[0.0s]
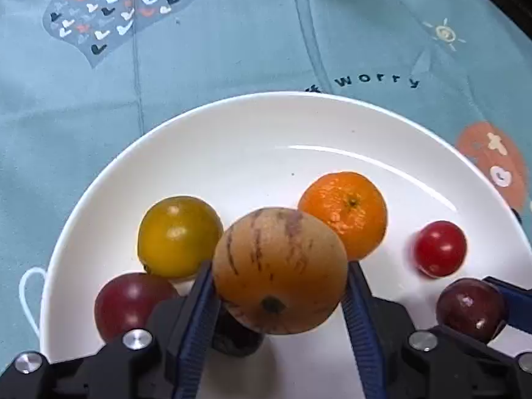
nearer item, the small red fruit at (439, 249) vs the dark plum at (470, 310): dark plum
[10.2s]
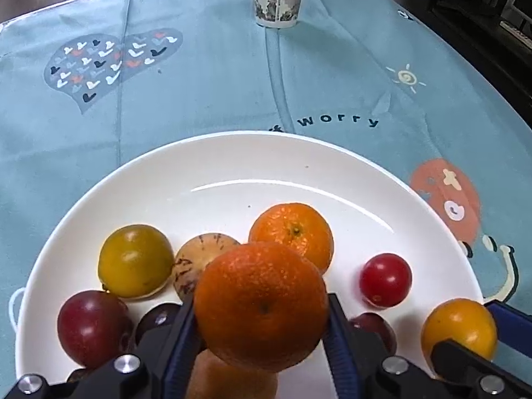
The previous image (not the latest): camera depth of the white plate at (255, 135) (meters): 0.22
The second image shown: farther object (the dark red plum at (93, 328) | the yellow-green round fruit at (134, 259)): yellow-green round fruit
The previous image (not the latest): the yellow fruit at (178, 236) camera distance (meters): 0.16
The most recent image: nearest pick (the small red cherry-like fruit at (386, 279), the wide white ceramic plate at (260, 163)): small red cherry-like fruit
